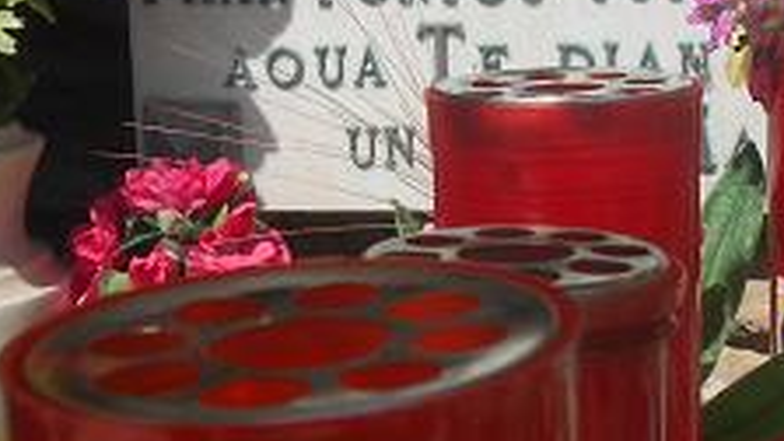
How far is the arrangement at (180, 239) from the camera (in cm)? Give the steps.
Edges: (69, 285), (290, 244)
Actual span ≈ 8.0 cm
Span in the image = √((290 − 69)² + (285 − 244)²) = 225 px
Focal length ≈ 1680 px
Distance = focal length × actual span / span in the image = 1680 × 8.0 / 225 = 59.7 cm
